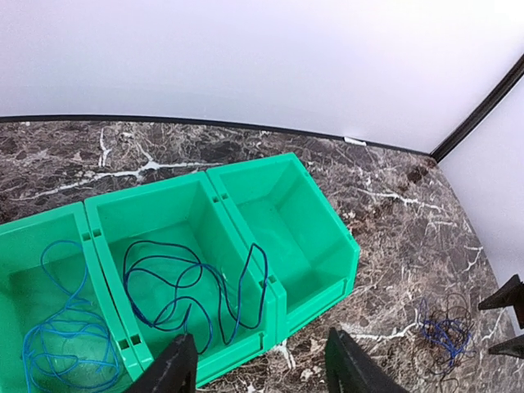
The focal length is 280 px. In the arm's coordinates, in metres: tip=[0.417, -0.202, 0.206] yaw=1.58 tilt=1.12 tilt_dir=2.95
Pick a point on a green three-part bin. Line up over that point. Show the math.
Green three-part bin: at (264, 202)
Where the gripper would land: (188, 367)
Offset right in the image ≈ 0.080 m
Offset up in the image ≈ 0.214 m
Image right, in the arm's axes = (cos(yaw), sin(yaw)) = (cos(1.58), sin(1.58)) = (-0.009, 1.000)
Image up, in the arm's axes = (-sin(yaw), cos(yaw)) = (-1.000, -0.009)
Move = offset right × image right + offset up × image up = 0.080 × (-0.009, 1.000) + 0.214 × (-1.000, -0.009) = (-0.215, 0.078) m
Target = tip + move = (0.417, -0.202) + (-0.215, 0.078) = (0.202, -0.124) m
Length of the move = √((-0.215)² + 0.078²) = 0.229 m
Lined up to begin with (within 0.02 m)? 0.229 ≥ 0.02, so no
